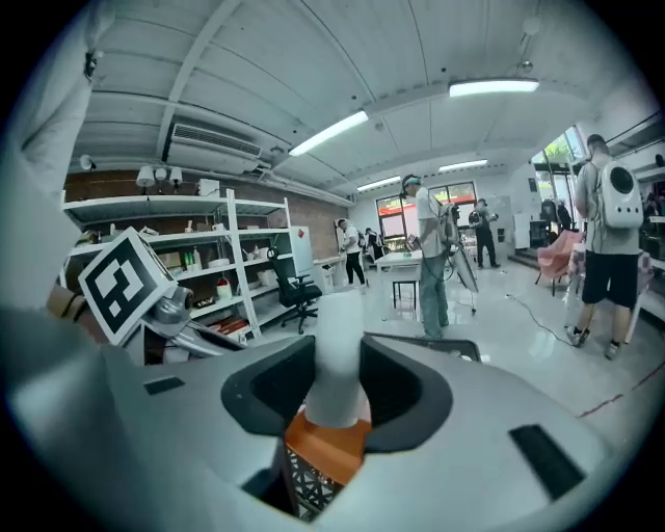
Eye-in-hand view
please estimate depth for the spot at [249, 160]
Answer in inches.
It's about 78.6 inches away.
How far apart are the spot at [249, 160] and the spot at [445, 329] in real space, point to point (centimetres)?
348.9 centimetres
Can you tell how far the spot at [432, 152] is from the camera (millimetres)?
The depth is 2685 millimetres.
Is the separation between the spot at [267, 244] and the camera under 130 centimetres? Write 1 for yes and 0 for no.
0
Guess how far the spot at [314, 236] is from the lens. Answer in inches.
The depth is 166.2 inches.
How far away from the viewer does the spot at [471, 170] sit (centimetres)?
347.5 centimetres or so.
